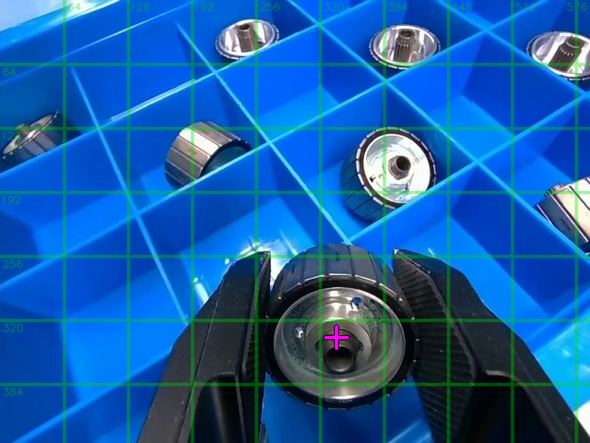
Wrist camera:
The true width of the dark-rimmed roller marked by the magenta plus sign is 3.2 cm.
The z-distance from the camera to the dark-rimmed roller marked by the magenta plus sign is 7.5 cm.
